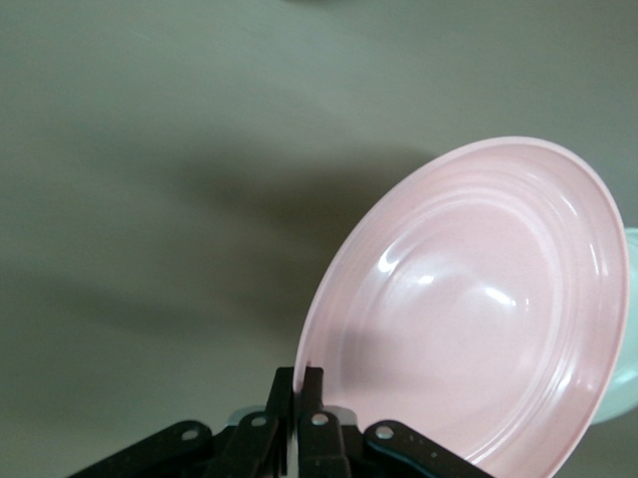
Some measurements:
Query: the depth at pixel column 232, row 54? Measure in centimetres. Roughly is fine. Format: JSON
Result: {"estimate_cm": 25}
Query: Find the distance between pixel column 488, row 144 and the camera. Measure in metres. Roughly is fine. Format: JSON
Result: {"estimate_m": 0.15}
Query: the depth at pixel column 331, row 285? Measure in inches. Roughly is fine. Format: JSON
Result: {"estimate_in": 6}
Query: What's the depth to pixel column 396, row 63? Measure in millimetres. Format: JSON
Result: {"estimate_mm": 260}
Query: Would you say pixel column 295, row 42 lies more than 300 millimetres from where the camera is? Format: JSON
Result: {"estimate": false}
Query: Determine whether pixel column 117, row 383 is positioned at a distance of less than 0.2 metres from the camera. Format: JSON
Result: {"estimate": false}
